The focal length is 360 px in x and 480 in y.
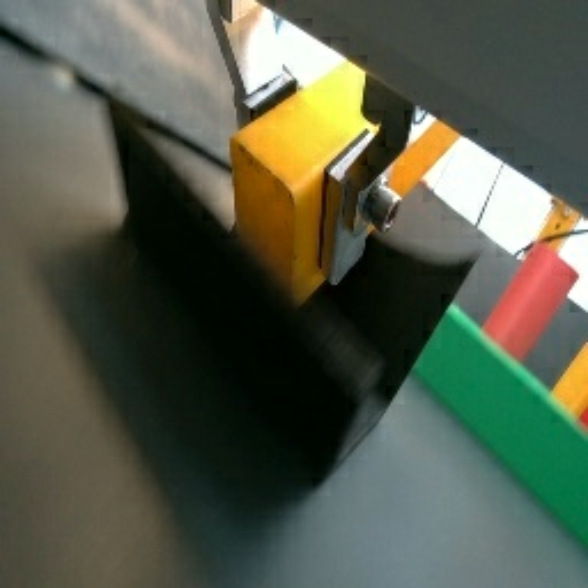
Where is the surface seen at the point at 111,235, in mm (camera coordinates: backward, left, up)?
(-141, 70, 17)

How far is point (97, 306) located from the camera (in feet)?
0.35

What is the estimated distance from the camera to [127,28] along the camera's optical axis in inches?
12.68

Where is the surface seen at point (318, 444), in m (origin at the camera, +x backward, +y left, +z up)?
(-0.104, -0.009, -0.033)

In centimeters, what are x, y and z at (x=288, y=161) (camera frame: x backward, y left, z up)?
(-11.3, 0.0, 3.1)

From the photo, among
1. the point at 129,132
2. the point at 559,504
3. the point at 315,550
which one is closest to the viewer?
the point at 315,550

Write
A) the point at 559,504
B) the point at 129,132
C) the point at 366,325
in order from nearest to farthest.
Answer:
the point at 129,132
the point at 366,325
the point at 559,504

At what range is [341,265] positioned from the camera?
132 millimetres

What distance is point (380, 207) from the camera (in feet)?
0.36

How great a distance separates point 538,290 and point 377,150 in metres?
0.40

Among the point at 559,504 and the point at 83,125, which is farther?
the point at 559,504

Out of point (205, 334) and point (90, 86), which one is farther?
point (90, 86)

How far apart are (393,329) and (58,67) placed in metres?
0.28

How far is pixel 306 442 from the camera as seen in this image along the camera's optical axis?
10.9 centimetres

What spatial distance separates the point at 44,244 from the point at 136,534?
0.08 metres

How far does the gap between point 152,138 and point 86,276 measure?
4.0 cm

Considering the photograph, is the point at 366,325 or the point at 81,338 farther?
the point at 366,325

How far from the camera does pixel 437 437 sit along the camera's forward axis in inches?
8.57

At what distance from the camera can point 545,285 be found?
0.40 metres

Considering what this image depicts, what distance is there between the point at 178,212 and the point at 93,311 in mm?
34

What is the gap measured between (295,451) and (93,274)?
78 millimetres

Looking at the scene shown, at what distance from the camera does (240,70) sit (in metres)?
0.13

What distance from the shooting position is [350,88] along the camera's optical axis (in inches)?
5.38
